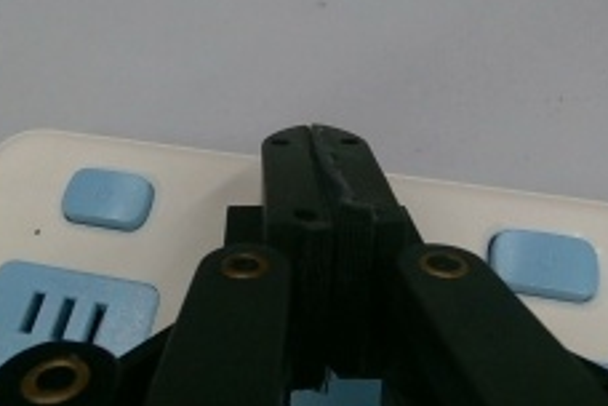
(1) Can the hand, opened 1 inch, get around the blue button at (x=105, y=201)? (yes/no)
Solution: Yes
